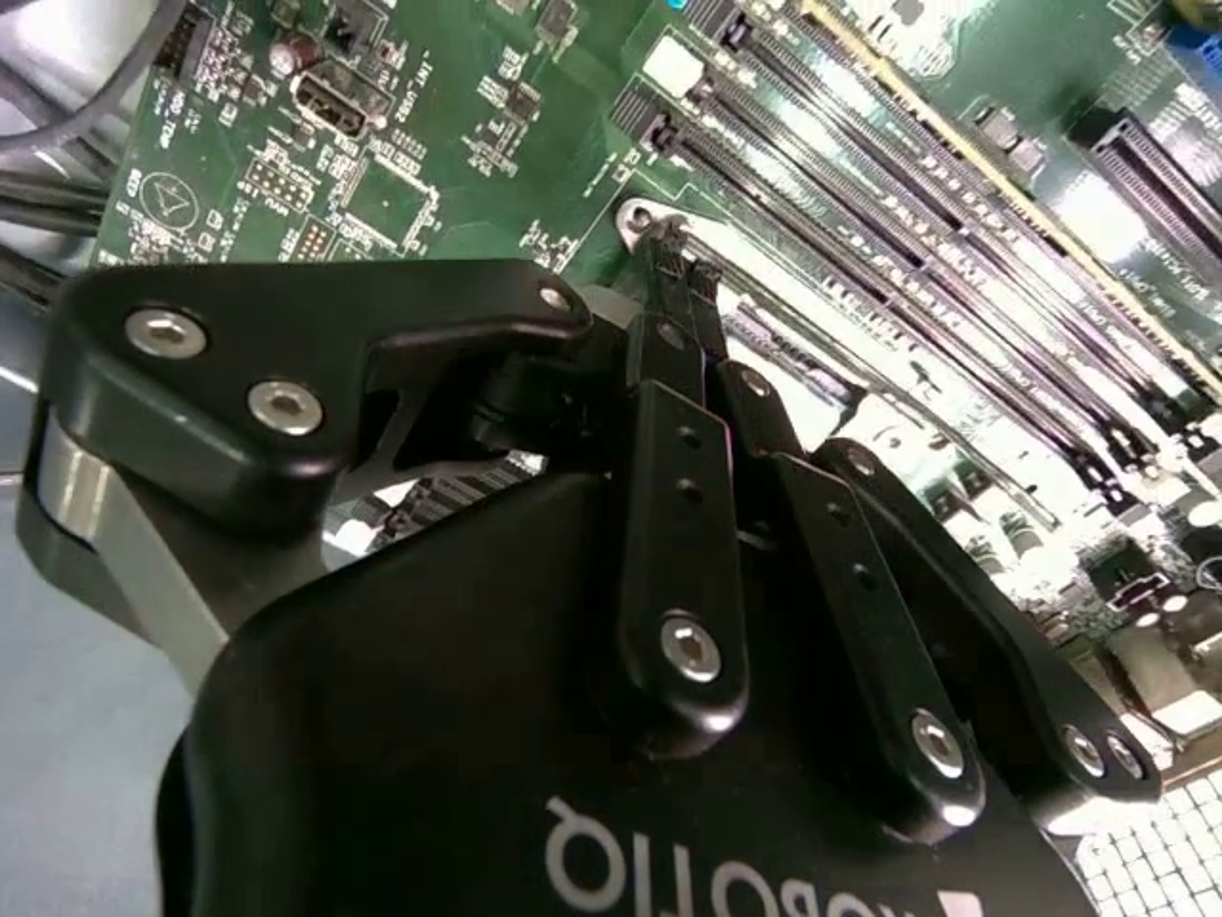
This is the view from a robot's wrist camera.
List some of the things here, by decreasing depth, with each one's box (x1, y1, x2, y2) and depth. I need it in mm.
black RAM slot: [706, 84, 1127, 439]; 175 mm
gray cable: [0, 195, 101, 237]; 174 mm
gray cable: [0, 168, 109, 210]; 172 mm
green motherboard: [95, 0, 1222, 588]; 156 mm
black RAM slot: [743, 17, 1201, 390]; 148 mm
black RAM slot: [1075, 111, 1222, 283]; 138 mm
black RAM slot: [615, 86, 1081, 460]; 133 mm

